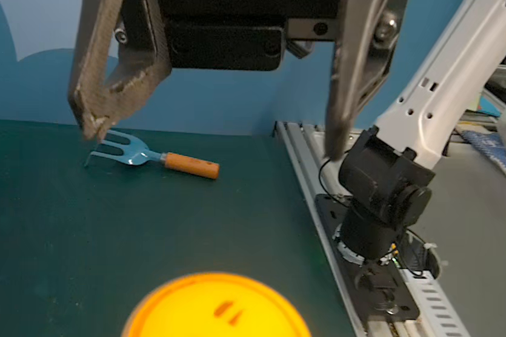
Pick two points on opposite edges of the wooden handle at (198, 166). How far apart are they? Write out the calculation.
True span ≈ 8.1 cm
Endpoints: (164, 158), (219, 172)
Span in the image = √((219 - 164)² + (172 - 158)²) = 57 px
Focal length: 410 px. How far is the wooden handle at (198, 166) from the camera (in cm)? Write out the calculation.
Distance from the camera = focal length · true span / span in the image = 410 · 8.1 / 57 = 58.3 cm
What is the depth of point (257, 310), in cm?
7.3
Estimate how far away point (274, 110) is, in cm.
71.6
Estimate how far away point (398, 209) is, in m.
0.42
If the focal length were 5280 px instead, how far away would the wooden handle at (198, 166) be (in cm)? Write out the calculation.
Distance from the camera = focal length · true span / span in the image = 5280 · 8.1 / 57 = 750.3 cm
